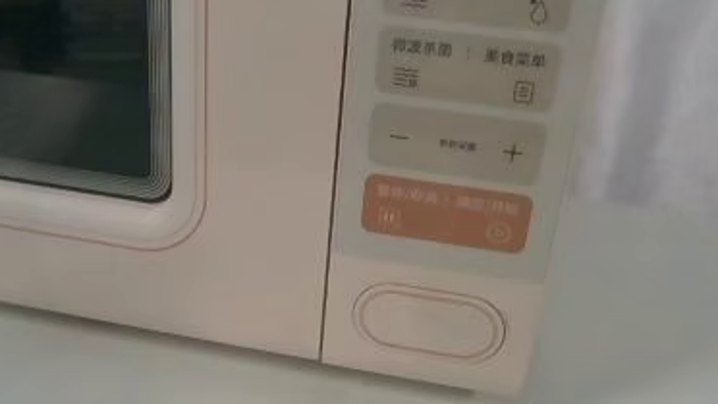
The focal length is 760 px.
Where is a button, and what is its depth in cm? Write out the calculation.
Pixel: (431, 321)
Edges: (353, 309), (504, 334)
Size in pixels = sqrt((504 - 353)^2 + (334 - 309)^2) = 153 px
Real size: about 5.8 cm
Depth = focal length * real size / size in pixels = 760 * 5.8 / 153 = 28.8 cm
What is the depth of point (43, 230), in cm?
31.4
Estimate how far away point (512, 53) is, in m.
0.244
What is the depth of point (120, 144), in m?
0.293
